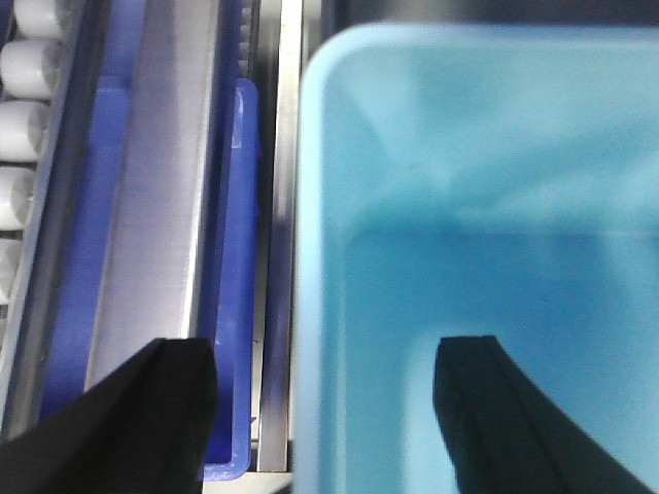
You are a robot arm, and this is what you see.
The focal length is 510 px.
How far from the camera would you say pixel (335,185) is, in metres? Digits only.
0.161

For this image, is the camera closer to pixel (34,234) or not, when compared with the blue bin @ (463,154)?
Nope

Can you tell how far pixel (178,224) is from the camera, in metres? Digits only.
0.199

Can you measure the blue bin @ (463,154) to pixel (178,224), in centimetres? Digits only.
10.9

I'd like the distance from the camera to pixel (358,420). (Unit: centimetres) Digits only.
22.7

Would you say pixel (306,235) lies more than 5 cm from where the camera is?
Yep

